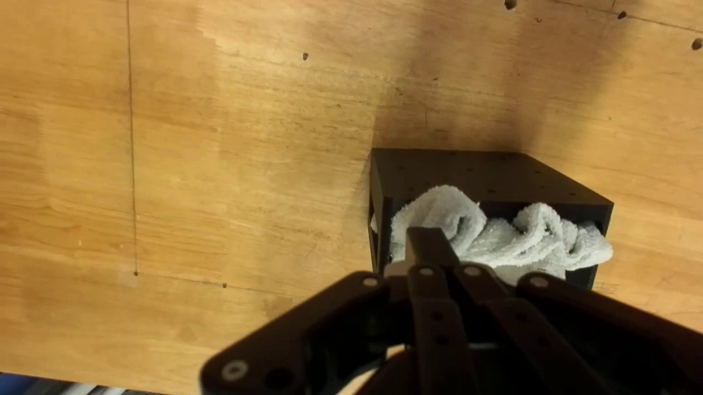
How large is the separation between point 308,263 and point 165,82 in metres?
0.20

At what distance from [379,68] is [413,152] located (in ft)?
0.25

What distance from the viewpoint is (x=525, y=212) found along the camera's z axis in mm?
226

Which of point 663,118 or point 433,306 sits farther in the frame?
point 663,118

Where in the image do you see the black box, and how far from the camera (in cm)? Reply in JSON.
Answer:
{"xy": [489, 175], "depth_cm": 28.3}

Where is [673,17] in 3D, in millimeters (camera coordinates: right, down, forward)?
(256, -146, 323)

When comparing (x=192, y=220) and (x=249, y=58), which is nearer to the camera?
(x=249, y=58)

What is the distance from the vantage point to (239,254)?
39.1cm

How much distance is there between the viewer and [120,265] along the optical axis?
0.39 metres

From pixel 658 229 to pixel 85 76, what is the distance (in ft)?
1.75

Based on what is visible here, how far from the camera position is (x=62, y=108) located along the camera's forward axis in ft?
1.13

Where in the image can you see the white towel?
(516,249)

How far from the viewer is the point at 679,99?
34.4cm

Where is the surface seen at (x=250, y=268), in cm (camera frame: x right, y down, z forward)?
(-10.1, 6.8, 39.6)

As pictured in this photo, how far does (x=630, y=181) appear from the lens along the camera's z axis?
0.37 meters

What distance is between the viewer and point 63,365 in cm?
43.3

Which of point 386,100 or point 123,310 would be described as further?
point 123,310

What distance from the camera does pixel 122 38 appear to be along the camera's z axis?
1.069ft

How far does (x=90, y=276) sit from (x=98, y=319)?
51 millimetres
